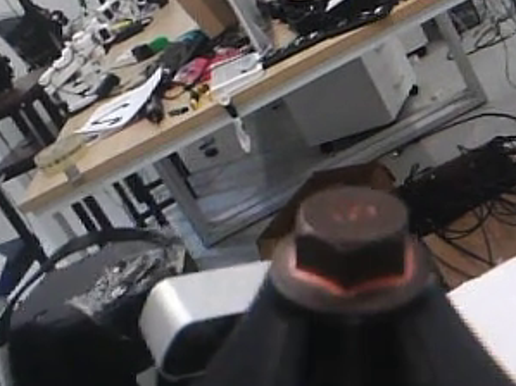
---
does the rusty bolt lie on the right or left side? right
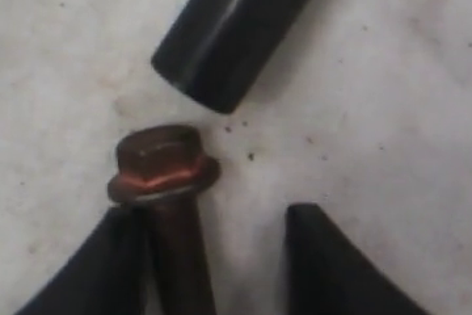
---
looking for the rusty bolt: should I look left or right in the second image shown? left
